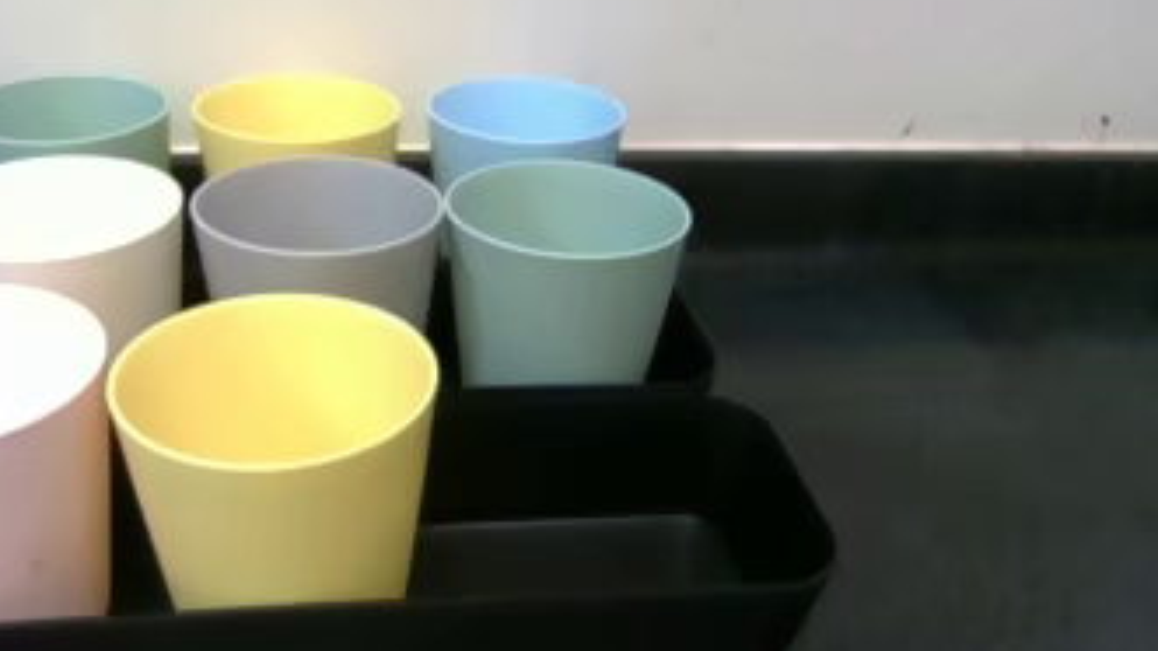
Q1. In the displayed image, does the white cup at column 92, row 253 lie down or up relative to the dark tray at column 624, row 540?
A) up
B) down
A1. A)

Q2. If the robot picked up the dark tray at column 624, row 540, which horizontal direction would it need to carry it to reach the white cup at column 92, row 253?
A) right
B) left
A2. B)

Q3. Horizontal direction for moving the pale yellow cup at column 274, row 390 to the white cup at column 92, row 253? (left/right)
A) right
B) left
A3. B)

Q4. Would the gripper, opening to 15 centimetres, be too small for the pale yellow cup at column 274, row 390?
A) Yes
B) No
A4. B)

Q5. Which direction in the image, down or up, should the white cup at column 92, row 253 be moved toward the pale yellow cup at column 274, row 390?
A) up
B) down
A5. B)

